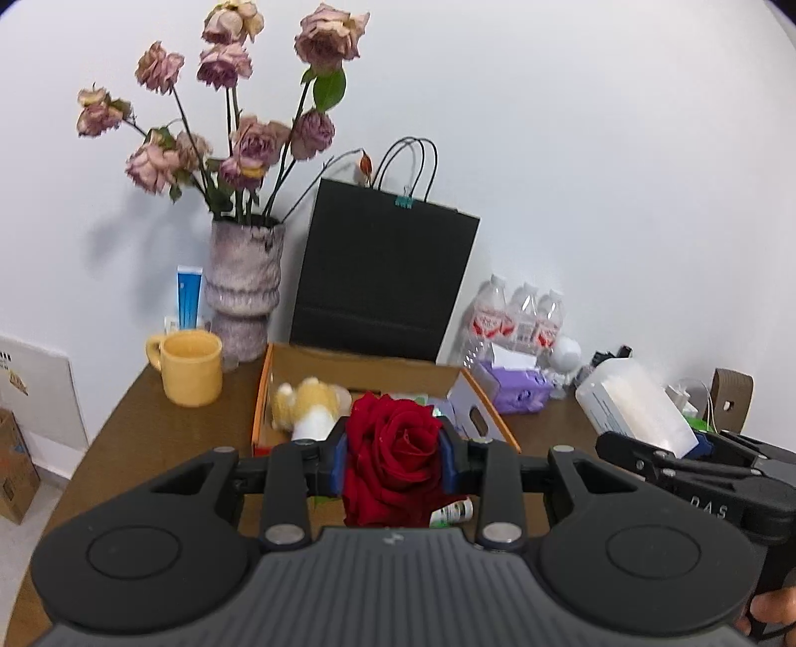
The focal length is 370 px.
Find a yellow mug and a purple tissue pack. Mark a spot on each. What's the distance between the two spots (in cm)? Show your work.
Yellow mug: at (197, 382), depth ≈ 46.2 cm
Purple tissue pack: at (515, 391), depth ≈ 65.1 cm
Gap across the image ≈ 49.5 cm
Depth gap = 65.1 - 46.2 = 18.9 cm
Straight-line distance = √(gap across the image² + depth gap²) = √(49.5² + 18.9²) = 53.0 cm
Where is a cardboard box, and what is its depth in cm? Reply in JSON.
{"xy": [360, 374], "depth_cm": 60.3}
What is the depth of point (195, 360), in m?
0.447
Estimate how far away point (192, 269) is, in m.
0.553
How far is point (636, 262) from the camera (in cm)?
76.4
